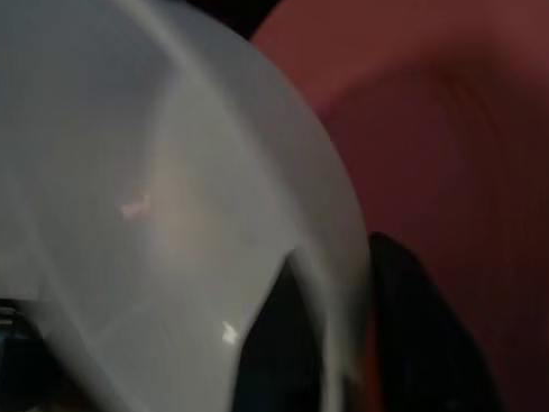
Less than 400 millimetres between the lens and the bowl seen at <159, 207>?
Yes
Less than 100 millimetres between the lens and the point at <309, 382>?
Yes
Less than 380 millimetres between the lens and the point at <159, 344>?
Yes
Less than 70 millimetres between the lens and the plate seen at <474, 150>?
No
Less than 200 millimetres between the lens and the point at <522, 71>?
Yes
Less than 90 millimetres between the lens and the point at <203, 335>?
No
